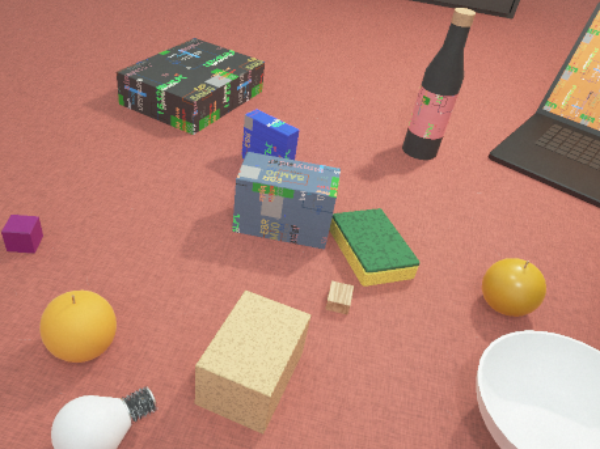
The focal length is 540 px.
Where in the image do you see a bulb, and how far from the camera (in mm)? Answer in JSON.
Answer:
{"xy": [97, 426], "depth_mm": 420}

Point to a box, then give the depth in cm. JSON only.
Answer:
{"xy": [284, 199], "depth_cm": 67.6}

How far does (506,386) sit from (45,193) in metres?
0.624

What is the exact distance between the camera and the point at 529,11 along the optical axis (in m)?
1.727

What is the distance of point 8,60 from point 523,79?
3.584 feet

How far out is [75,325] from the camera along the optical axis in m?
0.487

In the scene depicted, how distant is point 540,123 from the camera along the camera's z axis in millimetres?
1080

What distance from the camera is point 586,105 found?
3.541 ft

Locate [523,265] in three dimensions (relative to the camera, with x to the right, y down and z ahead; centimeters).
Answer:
(25.7, 4.8, 64.4)

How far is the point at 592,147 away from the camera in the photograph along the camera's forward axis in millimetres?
1027

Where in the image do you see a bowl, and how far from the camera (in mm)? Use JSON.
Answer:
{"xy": [573, 415], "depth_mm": 558}

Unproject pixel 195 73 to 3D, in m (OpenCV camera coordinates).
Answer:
(-0.182, -0.259, 0.944)

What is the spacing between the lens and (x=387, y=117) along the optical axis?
1.045m

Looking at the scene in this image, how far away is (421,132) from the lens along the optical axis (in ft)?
2.983

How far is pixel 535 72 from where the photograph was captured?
1325 mm
